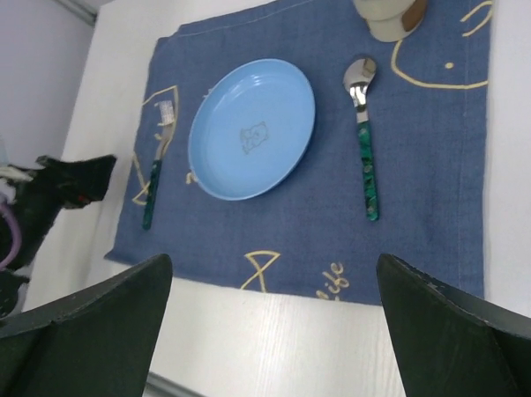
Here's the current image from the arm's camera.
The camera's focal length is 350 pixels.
the green handle seen at <363, 128> left or right of hand:
right
the cup seen at <392, 19> z-depth:
366 mm
remaining stroke from fingertips to the plate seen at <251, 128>:
318 mm
fingers to the spoon forward along the gripper's pointing direction:
307 mm
